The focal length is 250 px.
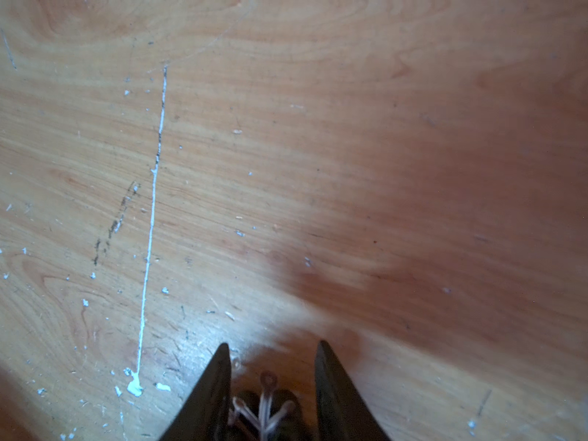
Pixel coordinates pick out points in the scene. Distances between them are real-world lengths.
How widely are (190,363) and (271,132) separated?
0.125 m

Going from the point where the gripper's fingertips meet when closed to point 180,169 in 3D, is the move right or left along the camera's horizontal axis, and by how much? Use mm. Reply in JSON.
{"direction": "left", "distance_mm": 54}

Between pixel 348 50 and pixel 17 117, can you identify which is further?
pixel 17 117

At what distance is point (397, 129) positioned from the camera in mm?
110

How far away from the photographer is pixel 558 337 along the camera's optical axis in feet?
0.338

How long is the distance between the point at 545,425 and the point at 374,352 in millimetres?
63

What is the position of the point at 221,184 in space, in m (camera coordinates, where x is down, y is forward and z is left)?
(-0.018, 0.127, 0.039)

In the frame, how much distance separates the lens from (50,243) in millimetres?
154

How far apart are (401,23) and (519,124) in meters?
0.060

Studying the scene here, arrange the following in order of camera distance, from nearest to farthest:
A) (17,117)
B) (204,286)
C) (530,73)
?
(530,73) → (204,286) → (17,117)

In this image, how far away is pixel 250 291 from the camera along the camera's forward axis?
0.127 meters

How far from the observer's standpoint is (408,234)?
0.111 metres

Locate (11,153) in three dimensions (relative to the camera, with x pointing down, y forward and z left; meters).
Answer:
(-0.045, 0.159, 0.203)

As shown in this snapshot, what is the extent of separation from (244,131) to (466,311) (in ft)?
0.405

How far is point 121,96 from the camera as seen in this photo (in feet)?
0.451

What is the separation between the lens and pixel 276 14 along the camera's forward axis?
0.117 metres

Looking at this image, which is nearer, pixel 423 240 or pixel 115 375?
pixel 423 240

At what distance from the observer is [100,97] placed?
141mm

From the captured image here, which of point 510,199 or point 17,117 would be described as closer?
point 510,199

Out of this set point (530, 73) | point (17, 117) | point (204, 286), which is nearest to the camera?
point (530, 73)

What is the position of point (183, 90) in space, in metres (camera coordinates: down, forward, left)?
(-0.067, 0.129, 0.061)

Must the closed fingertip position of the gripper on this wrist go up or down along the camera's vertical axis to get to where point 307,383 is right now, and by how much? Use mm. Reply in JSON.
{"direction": "down", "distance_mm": 26}

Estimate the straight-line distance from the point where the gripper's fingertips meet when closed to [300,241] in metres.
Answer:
0.047

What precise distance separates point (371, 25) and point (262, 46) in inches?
1.99

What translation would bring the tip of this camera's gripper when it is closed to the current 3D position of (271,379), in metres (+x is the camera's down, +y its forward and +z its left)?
(0.027, 0.031, 0.003)

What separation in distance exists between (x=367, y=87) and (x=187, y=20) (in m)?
0.103

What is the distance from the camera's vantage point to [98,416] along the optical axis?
0.497ft
